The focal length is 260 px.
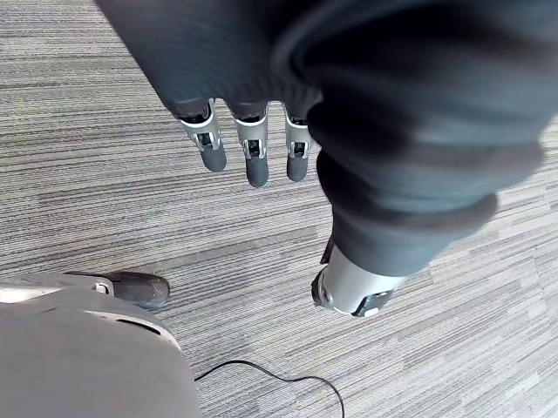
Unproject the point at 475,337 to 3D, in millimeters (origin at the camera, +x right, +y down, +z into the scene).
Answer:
(567, 358, 780)

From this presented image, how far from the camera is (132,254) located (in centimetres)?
49.5

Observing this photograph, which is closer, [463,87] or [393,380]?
[463,87]

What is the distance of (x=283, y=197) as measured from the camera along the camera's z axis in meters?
0.613

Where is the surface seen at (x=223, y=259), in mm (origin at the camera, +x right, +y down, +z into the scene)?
(-136, 89, 553)

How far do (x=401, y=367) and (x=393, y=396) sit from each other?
75 mm

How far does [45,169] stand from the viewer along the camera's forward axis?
46.1 cm

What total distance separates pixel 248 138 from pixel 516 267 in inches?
43.18

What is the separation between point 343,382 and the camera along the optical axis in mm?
626

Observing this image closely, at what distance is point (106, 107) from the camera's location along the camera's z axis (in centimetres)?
50.0

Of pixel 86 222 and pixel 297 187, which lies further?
pixel 297 187

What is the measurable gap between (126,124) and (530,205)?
129.4 cm

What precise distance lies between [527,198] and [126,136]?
1280 millimetres

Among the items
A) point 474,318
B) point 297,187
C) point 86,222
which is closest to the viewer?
point 86,222

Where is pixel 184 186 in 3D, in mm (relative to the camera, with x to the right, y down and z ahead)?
(-214, -66, 537)

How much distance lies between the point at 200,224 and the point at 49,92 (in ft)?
1.198

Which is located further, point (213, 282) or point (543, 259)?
point (543, 259)

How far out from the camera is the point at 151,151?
520 mm

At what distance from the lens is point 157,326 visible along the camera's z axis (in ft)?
0.613

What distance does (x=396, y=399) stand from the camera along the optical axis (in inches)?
26.48

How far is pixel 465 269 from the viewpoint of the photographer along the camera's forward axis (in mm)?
796

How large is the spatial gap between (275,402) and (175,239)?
413mm

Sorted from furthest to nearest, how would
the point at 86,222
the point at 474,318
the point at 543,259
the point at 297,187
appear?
the point at 543,259 → the point at 474,318 → the point at 297,187 → the point at 86,222
